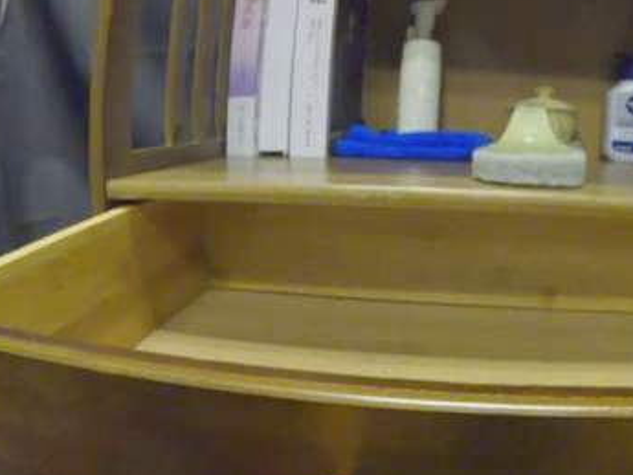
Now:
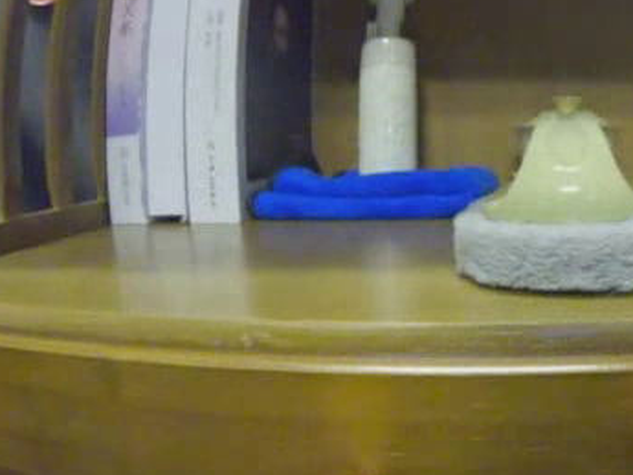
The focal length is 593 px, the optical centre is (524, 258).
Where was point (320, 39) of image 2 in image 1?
[372, 33]
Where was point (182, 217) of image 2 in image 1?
[284, 152]
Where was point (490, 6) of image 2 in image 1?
[497, 19]
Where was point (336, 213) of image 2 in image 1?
[389, 154]
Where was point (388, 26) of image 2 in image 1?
[423, 31]
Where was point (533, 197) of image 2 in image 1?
[511, 141]
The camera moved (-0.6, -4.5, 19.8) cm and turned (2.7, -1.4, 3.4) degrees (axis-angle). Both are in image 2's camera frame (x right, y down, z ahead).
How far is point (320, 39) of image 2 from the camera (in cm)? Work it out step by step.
Same point in image 1: (372, 33)
Lens distortion: too large to triangulate
Depth ≈ 44.0 cm
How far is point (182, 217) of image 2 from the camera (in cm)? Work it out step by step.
Same point in image 1: (284, 152)
Lens distortion: too large to triangulate
Depth ≈ 31.8 cm
